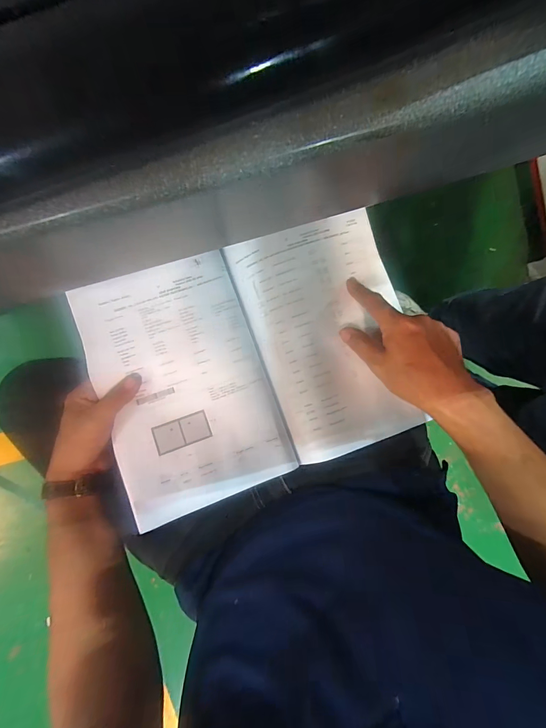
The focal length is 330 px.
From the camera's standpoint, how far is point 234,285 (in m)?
0.422

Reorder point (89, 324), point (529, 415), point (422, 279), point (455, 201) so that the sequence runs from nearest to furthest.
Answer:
1. point (89, 324)
2. point (529, 415)
3. point (455, 201)
4. point (422, 279)

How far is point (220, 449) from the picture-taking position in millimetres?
396

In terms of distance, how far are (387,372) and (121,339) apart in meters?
0.307

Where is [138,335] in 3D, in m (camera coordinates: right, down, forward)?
(-0.162, -0.034, 0.398)

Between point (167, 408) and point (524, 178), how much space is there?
1.348 metres

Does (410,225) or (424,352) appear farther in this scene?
(410,225)

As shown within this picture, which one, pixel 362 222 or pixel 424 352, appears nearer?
pixel 424 352

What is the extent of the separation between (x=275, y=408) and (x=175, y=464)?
0.133 metres

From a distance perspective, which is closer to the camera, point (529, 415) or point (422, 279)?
point (529, 415)

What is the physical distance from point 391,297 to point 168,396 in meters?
0.304

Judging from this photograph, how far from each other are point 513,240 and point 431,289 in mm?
290

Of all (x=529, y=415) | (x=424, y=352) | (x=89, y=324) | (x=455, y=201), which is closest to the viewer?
(x=424, y=352)

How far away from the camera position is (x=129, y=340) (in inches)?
15.65

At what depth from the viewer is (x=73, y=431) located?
0.373 meters

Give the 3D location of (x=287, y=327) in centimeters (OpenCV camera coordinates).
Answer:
(1.7, -4.3, 39.3)

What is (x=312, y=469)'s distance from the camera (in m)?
0.455

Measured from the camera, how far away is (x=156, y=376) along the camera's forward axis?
0.402 meters

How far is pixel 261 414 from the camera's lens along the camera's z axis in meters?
0.403

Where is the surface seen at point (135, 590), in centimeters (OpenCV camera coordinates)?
(-15.2, 25.1, 36.6)

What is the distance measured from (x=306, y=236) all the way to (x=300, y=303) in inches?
3.34

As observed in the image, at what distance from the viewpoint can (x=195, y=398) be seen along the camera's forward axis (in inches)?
15.93

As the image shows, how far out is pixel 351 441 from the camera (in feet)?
1.278
